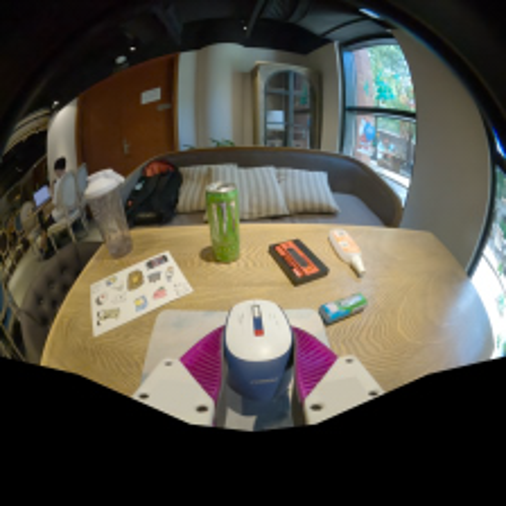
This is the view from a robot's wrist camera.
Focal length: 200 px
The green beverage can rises 15.1 cm from the table.
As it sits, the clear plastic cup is 20.8 cm tall.
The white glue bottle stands 2.5 cm high.
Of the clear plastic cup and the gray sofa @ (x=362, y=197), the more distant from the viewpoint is the gray sofa.
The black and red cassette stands 1.7 cm high.
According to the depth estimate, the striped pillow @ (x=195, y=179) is 125.7 cm from the camera.
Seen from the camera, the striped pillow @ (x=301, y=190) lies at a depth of 111.4 cm.
